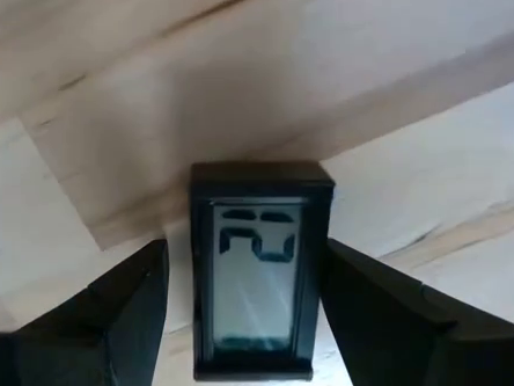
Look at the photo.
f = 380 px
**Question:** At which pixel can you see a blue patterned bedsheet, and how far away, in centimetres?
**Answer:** Not in this picture.

**Question:** How far off are the gripper fingertips from the grey display, in centimetres?
**Answer:** Approximately 1 cm.

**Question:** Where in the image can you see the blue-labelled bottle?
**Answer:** Not found.

